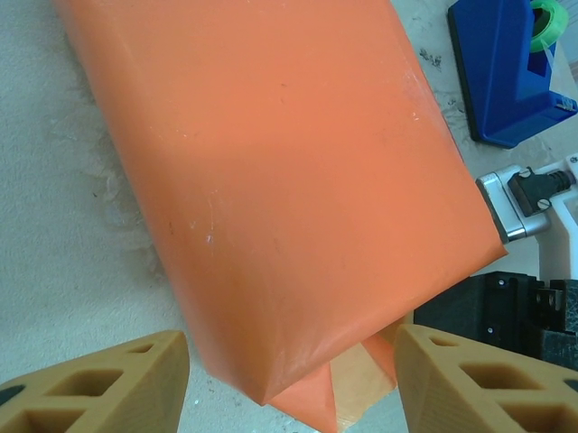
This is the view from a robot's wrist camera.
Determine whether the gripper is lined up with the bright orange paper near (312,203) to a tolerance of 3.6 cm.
yep
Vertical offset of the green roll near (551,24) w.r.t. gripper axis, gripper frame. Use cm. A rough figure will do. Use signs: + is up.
9
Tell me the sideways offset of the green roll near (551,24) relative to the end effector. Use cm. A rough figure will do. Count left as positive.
-23
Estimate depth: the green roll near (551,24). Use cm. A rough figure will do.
30
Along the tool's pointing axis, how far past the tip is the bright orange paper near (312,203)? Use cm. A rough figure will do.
6
